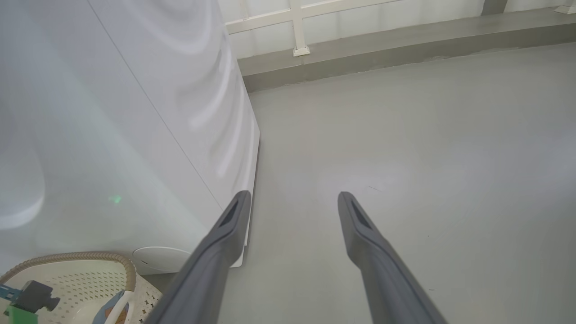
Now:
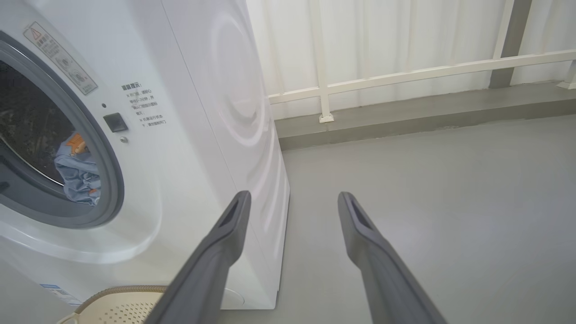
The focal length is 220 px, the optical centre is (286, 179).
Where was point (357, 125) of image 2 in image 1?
[336, 58]
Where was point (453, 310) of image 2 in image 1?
[443, 253]
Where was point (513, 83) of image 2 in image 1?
[507, 10]
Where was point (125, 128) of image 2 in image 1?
out of view
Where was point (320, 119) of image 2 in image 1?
[294, 52]
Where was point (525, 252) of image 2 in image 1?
[521, 187]
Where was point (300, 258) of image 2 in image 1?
[271, 209]
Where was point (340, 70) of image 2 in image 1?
out of view
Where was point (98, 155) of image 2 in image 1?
out of view
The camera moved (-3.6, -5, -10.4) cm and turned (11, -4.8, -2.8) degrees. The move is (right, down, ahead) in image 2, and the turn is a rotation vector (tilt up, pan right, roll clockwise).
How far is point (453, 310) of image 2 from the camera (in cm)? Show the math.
Match in image 1: (443, 253)
Lens distortion: too large to triangulate
Estimated depth: about 43.4 cm
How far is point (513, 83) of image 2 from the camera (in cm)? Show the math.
Match in image 1: (507, 10)
Lens distortion: too large to triangulate
Estimated depth: about 111.8 cm
